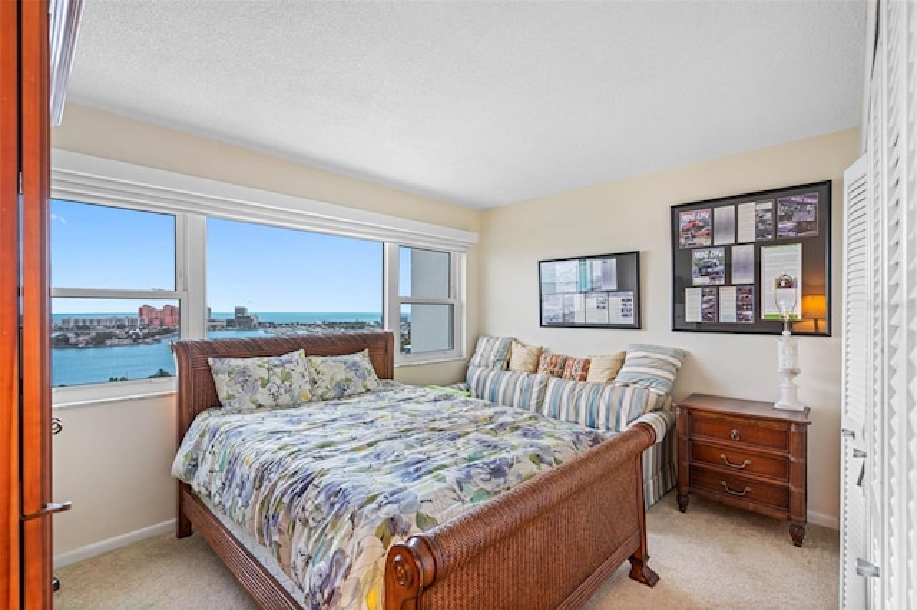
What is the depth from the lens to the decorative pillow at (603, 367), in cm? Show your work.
Edges: (588, 366), (622, 366)
Actual size parallel to the image plane ~ 27.1 cm
Size in pixels = 622 - 588 = 34 px
Focal length ~ 430 px
Depth = focal length * actual size / size in pixels = 430 * 27.1 / 34 = 342.7 cm
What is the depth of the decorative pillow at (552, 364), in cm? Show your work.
Edges: (538, 360), (564, 366)
Actual size parallel to the image plane ~ 23.9 cm
Size in pixels = sqrt((564 - 538)**2 + (366 - 360)**2) = 27 px
Depth = focal length * actual size / size in pixels = 430 * 23.9 / 27 = 380.6 cm
